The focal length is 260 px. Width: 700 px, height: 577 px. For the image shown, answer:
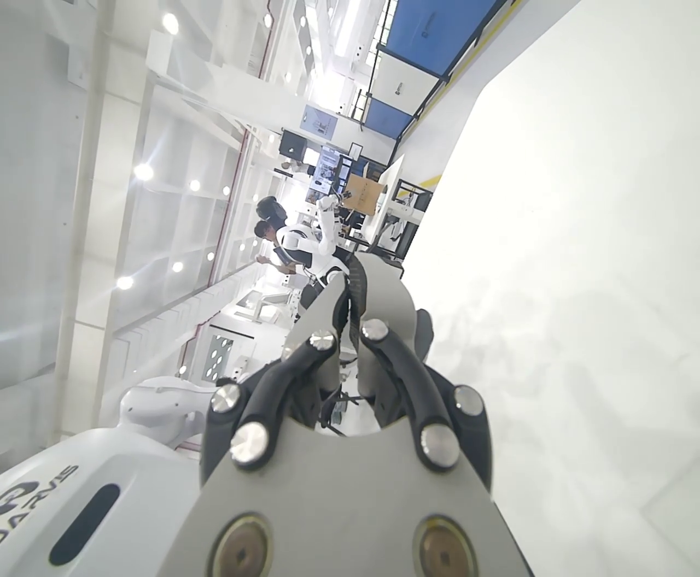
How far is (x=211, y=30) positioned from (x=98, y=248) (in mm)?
3443

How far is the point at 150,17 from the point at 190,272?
360.2 centimetres

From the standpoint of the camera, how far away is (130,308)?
3764 millimetres

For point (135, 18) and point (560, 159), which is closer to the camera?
point (560, 159)

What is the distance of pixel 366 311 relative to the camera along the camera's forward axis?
0.099 meters

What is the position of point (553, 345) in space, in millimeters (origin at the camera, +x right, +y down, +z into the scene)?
(179, 61, 220)

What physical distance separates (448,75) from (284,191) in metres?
3.619

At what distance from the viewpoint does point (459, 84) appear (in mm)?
2595

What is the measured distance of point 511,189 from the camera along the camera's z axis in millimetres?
352

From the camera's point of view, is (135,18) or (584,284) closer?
(584,284)

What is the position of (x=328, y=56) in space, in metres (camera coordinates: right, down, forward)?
(-0.528, -4.536, 5.018)

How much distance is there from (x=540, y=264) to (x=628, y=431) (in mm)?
157

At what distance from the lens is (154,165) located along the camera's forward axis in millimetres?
3477

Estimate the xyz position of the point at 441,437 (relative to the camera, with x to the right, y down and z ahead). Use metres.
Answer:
(0.020, 0.037, 0.056)

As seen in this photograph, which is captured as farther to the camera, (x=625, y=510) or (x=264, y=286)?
(x=264, y=286)

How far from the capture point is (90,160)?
276.2 centimetres

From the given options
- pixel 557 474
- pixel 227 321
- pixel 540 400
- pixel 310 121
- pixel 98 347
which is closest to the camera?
pixel 557 474

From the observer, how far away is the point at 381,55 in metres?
3.011

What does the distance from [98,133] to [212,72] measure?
1624 millimetres

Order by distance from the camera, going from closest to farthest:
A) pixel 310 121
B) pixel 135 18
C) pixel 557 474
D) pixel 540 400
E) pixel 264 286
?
pixel 557 474, pixel 540 400, pixel 135 18, pixel 310 121, pixel 264 286

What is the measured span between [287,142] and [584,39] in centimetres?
461.4

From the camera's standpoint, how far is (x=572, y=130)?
0.915 feet

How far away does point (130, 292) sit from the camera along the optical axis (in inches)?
144.70
